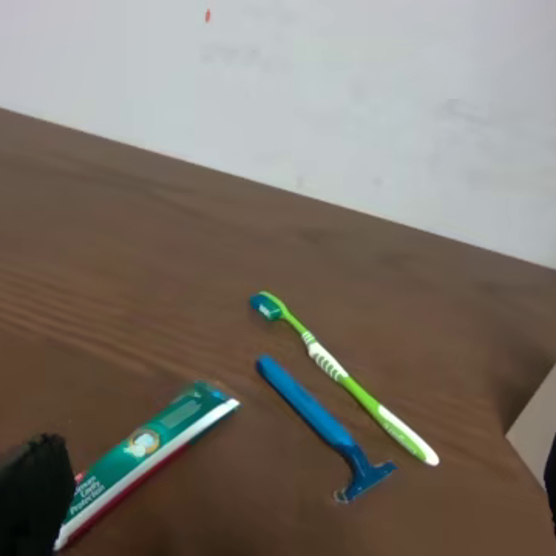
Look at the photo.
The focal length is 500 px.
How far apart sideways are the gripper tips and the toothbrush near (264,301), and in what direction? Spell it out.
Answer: left by twenty-six millimetres
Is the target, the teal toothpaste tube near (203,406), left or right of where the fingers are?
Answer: left
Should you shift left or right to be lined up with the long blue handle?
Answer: right
